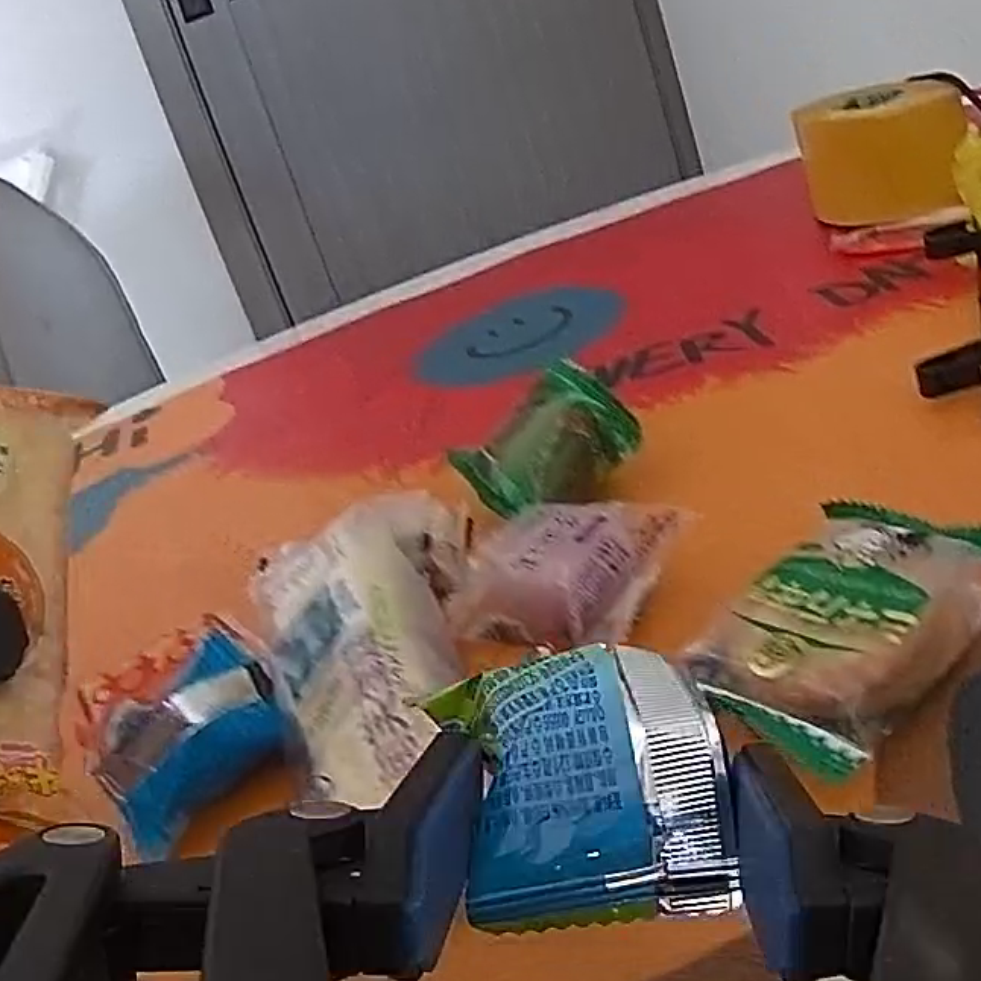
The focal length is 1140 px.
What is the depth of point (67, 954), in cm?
7.0
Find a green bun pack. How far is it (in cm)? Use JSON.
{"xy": [852, 627], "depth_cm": 23.9}
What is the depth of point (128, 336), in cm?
96.5
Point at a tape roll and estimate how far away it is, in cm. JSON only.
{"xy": [883, 149], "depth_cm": 46.8}
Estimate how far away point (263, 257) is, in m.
1.93
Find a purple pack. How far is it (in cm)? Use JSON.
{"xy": [571, 559], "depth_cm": 28.4}
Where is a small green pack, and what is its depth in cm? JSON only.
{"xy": [556, 438], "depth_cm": 33.8}
